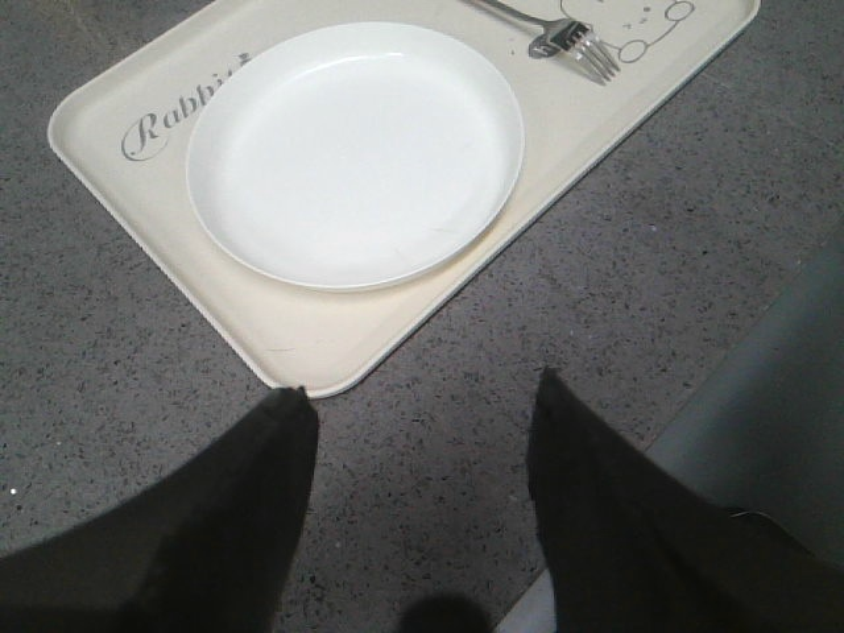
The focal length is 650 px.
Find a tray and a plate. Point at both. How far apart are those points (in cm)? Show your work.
Tray: at (121, 131), depth: about 39.8 cm
Plate: at (356, 154), depth: about 36.9 cm
Offset across the image: about 14.7 cm
Depth offset = 39.8 - 36.9 = 2.9 cm
Straight-line distance = sqrt(offset across the image^2 + depth offset^2) = sqrt(14.7^2 + 2.9^2) = 15.0 cm
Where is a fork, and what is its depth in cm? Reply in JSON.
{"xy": [567, 36], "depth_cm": 40.2}
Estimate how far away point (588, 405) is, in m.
0.292
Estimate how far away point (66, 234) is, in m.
0.366
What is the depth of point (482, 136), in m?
0.365
